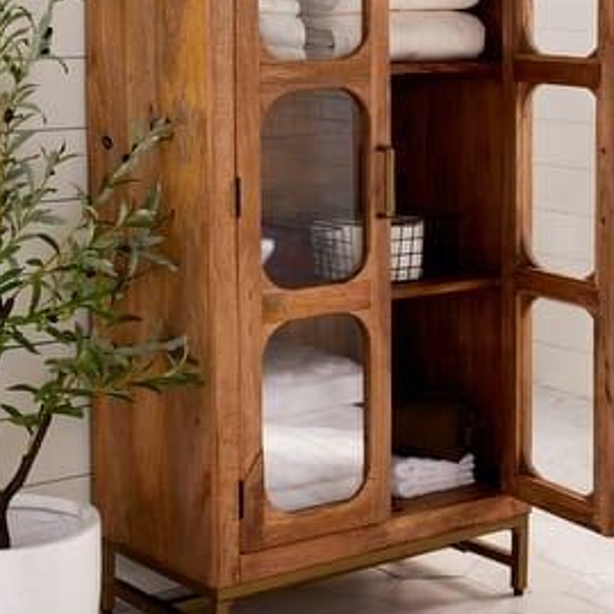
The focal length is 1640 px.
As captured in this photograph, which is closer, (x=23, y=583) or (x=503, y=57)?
(x=23, y=583)

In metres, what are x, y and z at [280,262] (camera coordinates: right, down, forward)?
(-0.05, -0.08, 2.83)

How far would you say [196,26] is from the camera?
2.70m

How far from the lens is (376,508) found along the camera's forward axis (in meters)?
3.03

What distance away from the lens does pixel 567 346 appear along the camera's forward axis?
4.64 metres

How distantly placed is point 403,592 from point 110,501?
62 centimetres

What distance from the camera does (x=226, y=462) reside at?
2802 mm

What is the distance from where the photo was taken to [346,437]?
298 cm

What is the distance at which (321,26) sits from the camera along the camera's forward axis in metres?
2.82

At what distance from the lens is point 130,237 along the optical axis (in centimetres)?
284

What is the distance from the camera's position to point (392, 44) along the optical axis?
299 cm

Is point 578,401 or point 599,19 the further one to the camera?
point 578,401

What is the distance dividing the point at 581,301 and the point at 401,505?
20.3 inches

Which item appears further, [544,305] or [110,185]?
[544,305]

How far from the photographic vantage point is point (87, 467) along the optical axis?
10.5ft

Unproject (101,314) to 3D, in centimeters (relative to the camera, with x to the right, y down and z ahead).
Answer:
(-35, 1, 280)

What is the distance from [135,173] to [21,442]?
1.85 ft

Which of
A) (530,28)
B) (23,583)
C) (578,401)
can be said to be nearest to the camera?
(23,583)

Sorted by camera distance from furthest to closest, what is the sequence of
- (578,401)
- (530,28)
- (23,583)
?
1. (578,401)
2. (530,28)
3. (23,583)

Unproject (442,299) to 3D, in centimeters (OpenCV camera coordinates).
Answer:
(28, -2, 337)

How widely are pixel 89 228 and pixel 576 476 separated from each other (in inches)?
57.6

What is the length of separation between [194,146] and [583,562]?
1341 mm

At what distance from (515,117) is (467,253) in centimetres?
30
